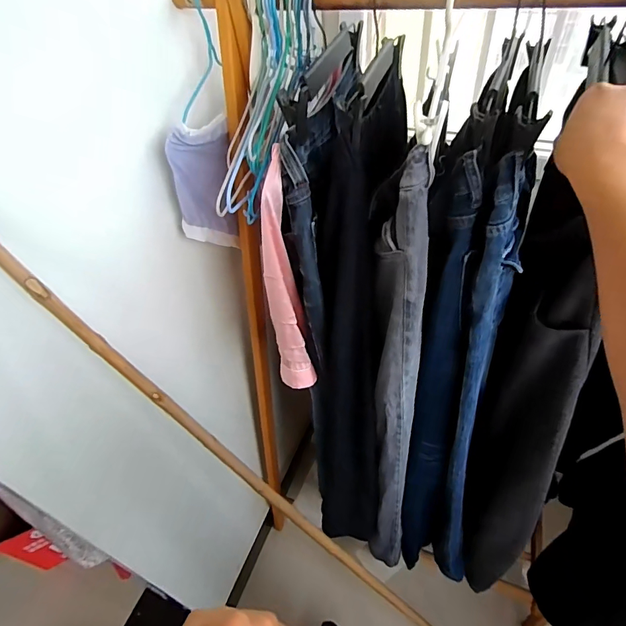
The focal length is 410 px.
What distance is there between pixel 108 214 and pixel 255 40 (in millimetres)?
304

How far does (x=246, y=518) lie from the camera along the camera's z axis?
1145mm

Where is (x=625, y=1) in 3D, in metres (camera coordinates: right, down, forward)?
(0.299, -0.299, 0.388)

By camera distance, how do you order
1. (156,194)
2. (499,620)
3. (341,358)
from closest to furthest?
(156,194) < (341,358) < (499,620)

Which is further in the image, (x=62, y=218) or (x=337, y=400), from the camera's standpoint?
(x=337, y=400)

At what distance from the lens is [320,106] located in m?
0.52

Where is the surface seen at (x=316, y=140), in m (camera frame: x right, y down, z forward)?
(0.005, -0.229, 0.537)

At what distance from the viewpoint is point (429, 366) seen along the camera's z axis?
621mm

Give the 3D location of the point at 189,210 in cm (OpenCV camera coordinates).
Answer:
(-18.7, -15.6, 61.5)

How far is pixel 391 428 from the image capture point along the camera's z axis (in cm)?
72.8

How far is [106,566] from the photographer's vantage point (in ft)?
3.84

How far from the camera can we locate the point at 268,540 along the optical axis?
1316 millimetres

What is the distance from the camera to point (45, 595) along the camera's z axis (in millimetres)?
1116

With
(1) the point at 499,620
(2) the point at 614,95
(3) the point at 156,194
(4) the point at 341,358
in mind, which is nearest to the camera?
(2) the point at 614,95

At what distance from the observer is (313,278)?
580 mm

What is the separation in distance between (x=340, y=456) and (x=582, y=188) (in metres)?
0.67

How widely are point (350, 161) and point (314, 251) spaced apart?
0.454 feet

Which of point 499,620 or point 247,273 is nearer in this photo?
point 247,273

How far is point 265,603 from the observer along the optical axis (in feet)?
3.89

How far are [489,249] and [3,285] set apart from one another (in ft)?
1.73

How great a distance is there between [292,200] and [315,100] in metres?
0.12

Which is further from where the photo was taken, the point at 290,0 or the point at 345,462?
the point at 345,462

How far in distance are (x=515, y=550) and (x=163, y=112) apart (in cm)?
93.8
